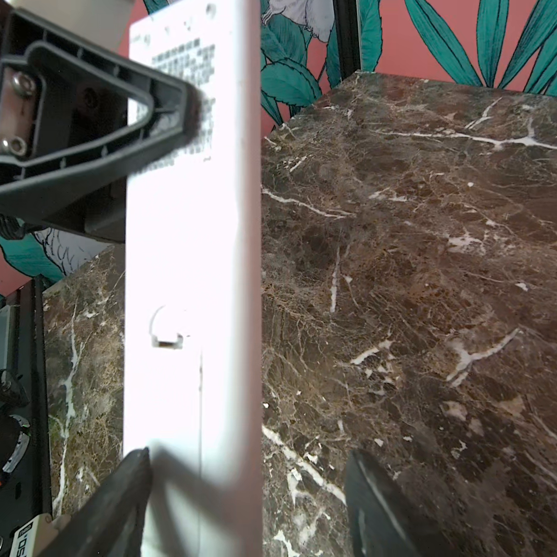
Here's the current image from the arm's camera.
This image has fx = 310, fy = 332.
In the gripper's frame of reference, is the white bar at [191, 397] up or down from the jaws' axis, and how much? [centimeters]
2.0 centimeters up.
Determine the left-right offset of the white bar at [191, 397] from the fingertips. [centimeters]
1.5 centimeters to the left.
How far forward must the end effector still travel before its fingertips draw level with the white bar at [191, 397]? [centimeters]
About 0.7 centimeters.
